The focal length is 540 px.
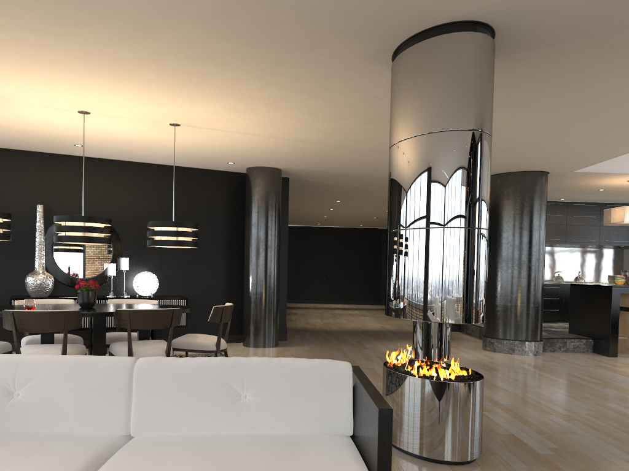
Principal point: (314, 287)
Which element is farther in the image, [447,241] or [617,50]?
[617,50]

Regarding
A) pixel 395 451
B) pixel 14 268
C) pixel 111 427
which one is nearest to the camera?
pixel 111 427

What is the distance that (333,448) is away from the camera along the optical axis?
213 cm

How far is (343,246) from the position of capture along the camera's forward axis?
62.9ft

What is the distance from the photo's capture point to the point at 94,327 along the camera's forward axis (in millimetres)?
5274

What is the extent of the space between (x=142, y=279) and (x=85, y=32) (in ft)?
14.3

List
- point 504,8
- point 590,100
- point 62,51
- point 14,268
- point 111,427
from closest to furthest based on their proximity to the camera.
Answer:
1. point 111,427
2. point 504,8
3. point 62,51
4. point 590,100
5. point 14,268

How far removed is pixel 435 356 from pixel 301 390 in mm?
1472

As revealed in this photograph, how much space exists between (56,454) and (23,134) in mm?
5648

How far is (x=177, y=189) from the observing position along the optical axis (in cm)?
824

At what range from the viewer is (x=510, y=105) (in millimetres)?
4919

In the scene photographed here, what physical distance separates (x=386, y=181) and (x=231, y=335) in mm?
3675

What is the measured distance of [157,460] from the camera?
1.94m

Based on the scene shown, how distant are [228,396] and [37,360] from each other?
843 millimetres

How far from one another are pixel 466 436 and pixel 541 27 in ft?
8.46

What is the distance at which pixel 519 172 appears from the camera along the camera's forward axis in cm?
805

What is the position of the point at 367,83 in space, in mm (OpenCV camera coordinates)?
(429, -1666, 4428)

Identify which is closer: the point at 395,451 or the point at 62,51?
the point at 395,451

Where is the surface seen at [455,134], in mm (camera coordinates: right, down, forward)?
(860, -937, 3309)

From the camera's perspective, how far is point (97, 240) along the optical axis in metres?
5.31

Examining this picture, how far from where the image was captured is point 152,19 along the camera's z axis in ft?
11.1

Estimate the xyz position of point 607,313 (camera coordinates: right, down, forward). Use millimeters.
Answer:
(4408, 396, 8149)
